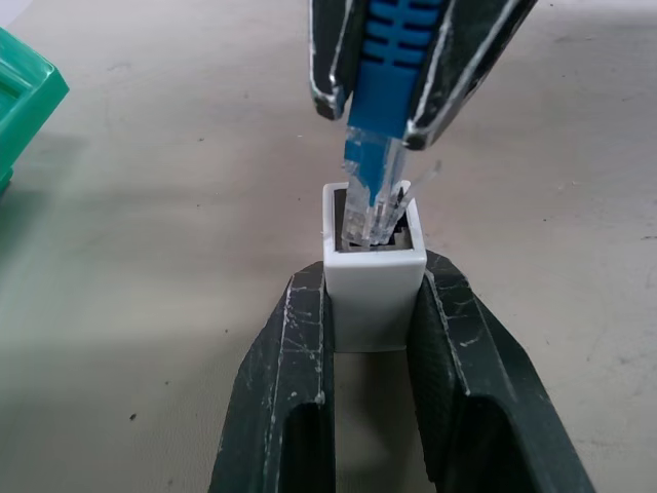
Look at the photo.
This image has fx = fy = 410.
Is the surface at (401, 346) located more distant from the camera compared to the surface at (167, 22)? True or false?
false

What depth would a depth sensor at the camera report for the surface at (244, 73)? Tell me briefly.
The depth at the surface at (244, 73) is 16.5 cm.

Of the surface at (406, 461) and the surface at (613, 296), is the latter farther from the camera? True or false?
true

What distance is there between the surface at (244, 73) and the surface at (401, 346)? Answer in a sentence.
The real-world distance between the surface at (244, 73) and the surface at (401, 346) is approximately 13.0 cm.

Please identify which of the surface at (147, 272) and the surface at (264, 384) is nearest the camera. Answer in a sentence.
Of the two, the surface at (147, 272) and the surface at (264, 384), the one nearest the camera is the surface at (264, 384).

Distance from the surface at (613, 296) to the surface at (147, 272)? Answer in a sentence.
As the crow flies, the surface at (147, 272) to the surface at (613, 296) is 11.7 cm.

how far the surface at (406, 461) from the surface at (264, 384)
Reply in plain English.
Straight-line distance, the surface at (406, 461) to the surface at (264, 384): 3.6 cm.

